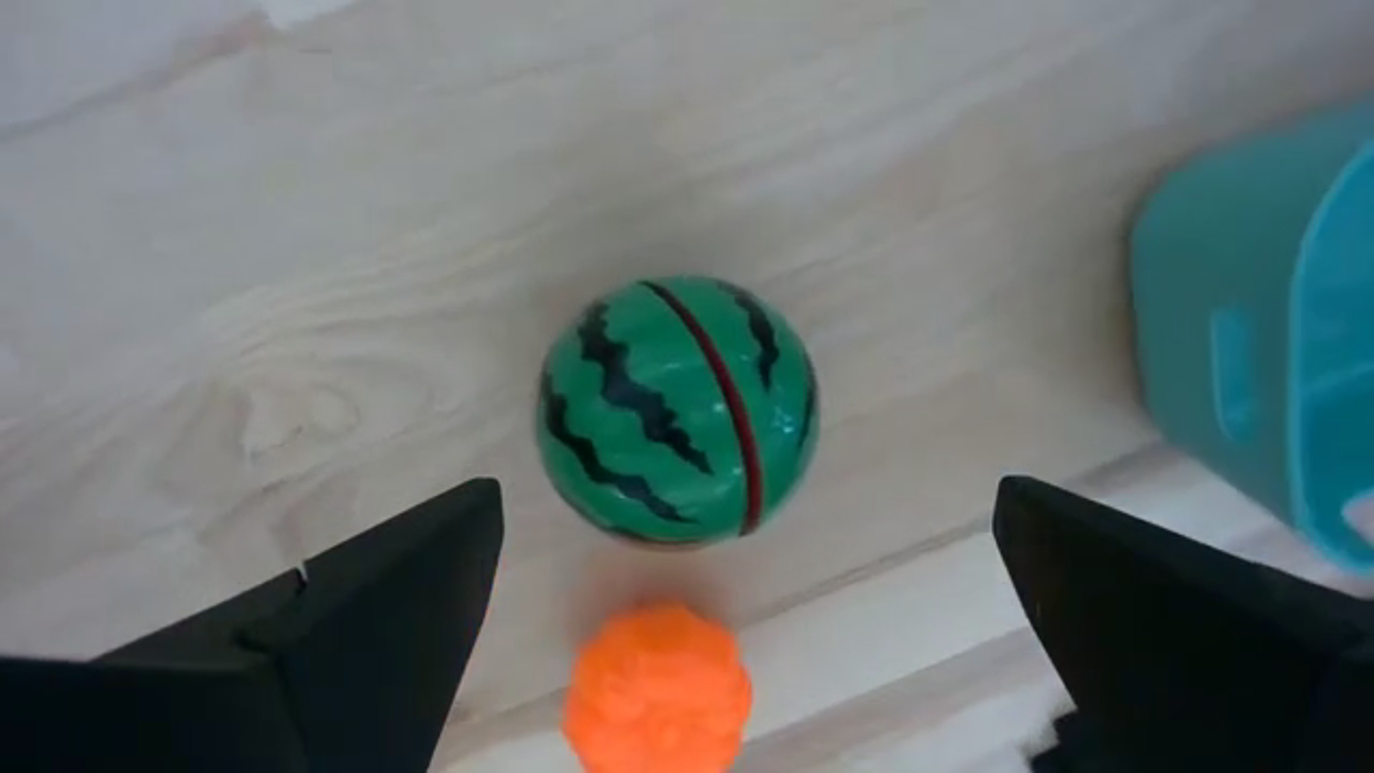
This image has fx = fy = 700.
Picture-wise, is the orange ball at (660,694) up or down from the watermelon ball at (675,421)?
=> down
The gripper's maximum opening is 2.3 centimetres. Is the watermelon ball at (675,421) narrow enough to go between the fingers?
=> no
